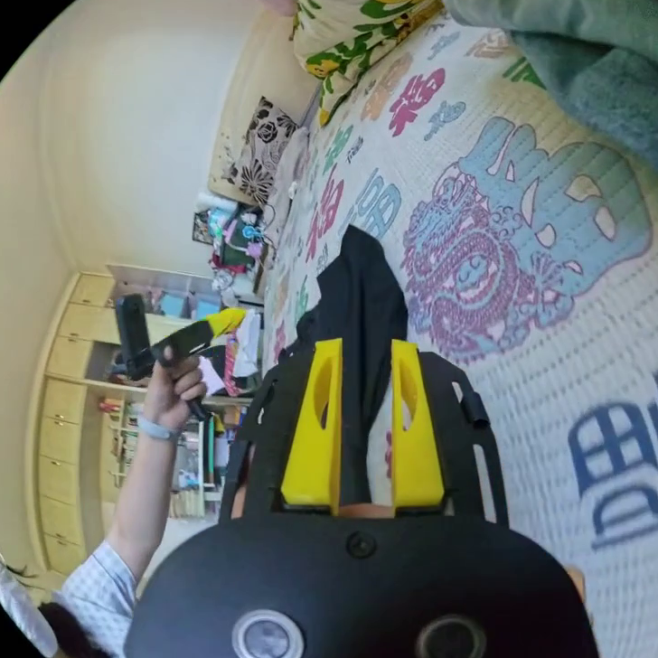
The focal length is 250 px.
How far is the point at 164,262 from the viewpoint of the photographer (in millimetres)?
2897

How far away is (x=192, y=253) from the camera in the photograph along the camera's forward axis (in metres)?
2.84

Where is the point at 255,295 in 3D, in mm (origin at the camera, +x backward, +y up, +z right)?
(-2593, 352, -761)

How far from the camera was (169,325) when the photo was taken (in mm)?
2986

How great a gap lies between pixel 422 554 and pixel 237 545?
40 millimetres

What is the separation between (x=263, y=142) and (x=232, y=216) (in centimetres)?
80.5

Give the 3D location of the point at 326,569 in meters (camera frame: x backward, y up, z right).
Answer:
(-0.037, -0.048, -0.002)

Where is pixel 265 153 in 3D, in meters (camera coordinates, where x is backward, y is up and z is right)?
(-1.554, 1.221, -0.477)

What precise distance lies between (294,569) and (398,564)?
2.1 cm

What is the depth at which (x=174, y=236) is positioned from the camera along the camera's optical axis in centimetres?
259.8

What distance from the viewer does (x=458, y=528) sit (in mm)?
40

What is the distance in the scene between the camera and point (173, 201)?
2.23 m

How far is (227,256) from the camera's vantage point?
7.802ft

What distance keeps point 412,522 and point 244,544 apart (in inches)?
1.49

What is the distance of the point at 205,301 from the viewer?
3.48m

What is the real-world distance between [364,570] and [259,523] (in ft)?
0.08

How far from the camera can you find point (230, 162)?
181.0cm
